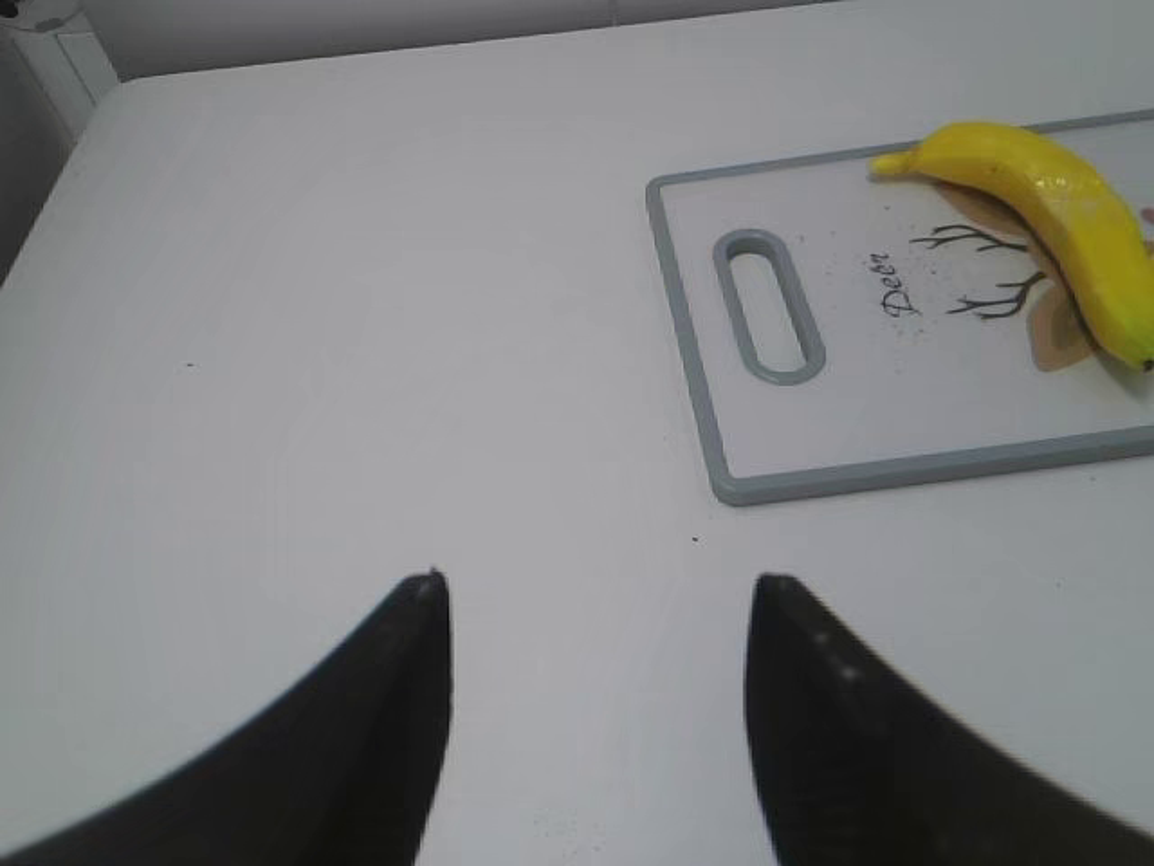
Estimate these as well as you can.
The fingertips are twenty-two centimetres off the table.
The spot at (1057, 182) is four centimetres above the table.
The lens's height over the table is thirty-four centimetres.
